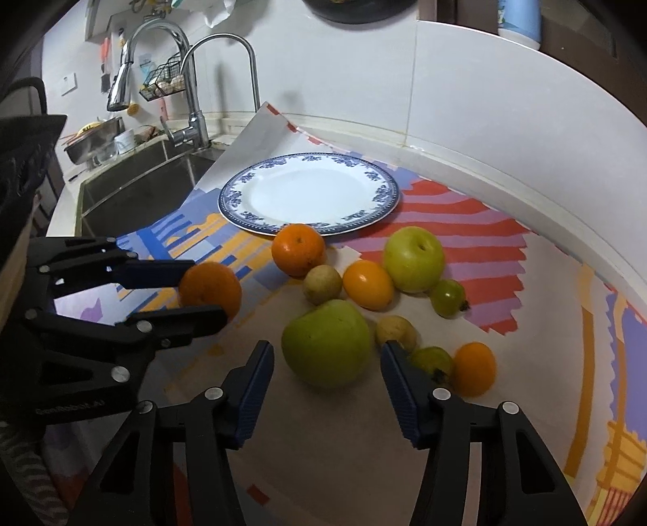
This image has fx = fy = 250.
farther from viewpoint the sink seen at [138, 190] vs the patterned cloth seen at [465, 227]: the sink
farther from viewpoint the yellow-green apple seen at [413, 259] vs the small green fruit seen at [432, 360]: the yellow-green apple
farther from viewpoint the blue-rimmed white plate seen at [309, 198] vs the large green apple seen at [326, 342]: the blue-rimmed white plate
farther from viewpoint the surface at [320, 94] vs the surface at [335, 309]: the surface at [320, 94]
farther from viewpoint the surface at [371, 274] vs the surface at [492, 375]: the surface at [371, 274]
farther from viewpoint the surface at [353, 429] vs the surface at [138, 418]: the surface at [353, 429]
